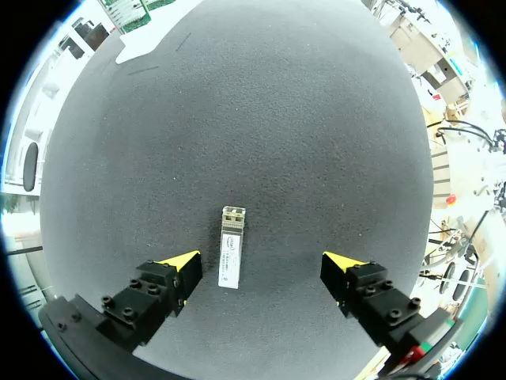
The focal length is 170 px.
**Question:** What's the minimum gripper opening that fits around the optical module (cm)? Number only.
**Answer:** 1.4

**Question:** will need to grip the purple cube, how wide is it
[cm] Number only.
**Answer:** not visible

